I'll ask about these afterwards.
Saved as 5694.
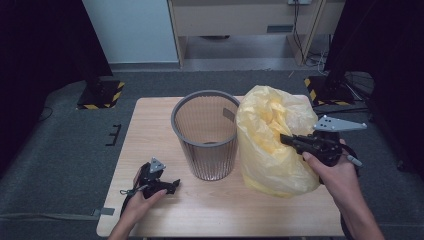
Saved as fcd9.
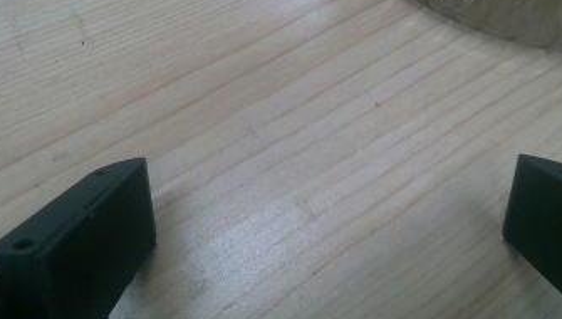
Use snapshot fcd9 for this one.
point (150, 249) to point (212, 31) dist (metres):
0.08
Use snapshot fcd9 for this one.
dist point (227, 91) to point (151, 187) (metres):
0.04
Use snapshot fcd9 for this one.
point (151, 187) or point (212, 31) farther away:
point (212, 31)
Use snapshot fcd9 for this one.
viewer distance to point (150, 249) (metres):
0.09
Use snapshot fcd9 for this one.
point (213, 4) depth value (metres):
0.13
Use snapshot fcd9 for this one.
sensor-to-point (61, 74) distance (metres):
0.12
